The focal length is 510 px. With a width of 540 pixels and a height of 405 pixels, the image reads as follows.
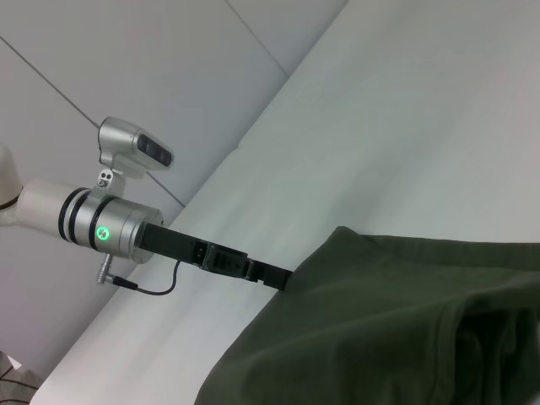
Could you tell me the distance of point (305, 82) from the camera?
40.29 inches

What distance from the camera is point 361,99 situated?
2.437 feet

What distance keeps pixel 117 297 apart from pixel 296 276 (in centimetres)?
48.2

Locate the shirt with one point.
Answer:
(380, 330)

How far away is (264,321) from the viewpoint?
1.615ft

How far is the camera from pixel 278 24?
114.0 centimetres

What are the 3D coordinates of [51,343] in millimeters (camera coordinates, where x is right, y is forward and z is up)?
(-383, 886, -240)

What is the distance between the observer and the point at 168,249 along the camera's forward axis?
0.493m

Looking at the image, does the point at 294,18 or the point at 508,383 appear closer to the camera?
the point at 508,383

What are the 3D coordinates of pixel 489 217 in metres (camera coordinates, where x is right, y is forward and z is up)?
(0.165, 0.395, -0.010)

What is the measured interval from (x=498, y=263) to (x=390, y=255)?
0.104 meters

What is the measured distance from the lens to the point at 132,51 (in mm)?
975

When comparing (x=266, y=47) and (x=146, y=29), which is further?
(x=266, y=47)

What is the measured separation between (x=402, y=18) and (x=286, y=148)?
302mm

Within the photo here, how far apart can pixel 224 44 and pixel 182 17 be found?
0.326 ft

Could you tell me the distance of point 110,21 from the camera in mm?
955

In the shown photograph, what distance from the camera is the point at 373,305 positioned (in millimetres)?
407

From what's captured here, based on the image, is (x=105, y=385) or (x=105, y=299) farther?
(x=105, y=299)
